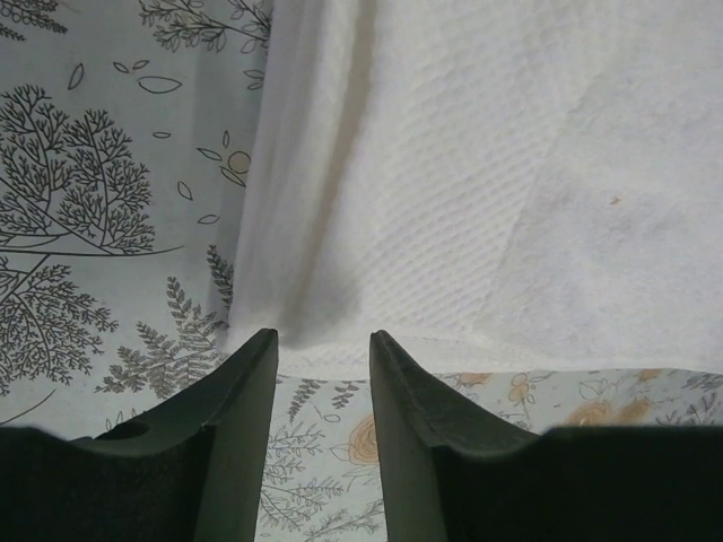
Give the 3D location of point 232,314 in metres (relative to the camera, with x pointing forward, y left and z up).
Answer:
(0.175, 0.048, -0.016)

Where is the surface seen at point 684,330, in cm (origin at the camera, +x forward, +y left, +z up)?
(25.1, -16.1, -3.0)

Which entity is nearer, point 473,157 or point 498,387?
point 473,157

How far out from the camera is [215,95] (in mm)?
139

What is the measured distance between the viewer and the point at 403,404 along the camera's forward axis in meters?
0.09

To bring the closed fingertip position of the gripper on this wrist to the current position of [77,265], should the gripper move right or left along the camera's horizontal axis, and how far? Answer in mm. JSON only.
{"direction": "left", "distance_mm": 77}

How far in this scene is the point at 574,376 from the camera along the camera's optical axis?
11.19 inches

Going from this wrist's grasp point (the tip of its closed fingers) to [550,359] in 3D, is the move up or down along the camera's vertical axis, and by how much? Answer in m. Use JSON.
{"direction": "down", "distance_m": 0.020}

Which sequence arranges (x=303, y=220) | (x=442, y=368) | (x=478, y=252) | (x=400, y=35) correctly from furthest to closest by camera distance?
1. (x=442, y=368)
2. (x=478, y=252)
3. (x=303, y=220)
4. (x=400, y=35)

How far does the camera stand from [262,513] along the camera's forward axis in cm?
24.2

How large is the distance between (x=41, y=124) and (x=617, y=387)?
326 mm

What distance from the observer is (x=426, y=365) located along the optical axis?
202 mm

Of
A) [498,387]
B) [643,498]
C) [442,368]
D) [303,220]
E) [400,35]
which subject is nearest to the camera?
[643,498]

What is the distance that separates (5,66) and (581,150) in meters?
0.17

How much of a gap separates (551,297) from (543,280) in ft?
0.04

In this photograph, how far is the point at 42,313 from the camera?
0.15 meters

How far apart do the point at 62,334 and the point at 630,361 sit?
25.4 cm

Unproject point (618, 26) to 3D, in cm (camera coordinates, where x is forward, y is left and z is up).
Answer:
(14.8, -7.6, 7.2)

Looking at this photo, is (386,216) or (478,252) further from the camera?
(478,252)

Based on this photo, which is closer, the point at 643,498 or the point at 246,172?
the point at 643,498

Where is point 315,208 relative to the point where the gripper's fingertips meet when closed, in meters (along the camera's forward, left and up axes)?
(0.001, 0.002, 0.040)

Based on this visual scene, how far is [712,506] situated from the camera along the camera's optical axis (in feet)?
0.10

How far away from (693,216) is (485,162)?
0.11 m

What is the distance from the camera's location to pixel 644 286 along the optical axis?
0.719ft

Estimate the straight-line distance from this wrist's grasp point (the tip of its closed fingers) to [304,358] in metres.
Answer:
0.03

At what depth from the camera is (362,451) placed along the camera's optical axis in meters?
0.25
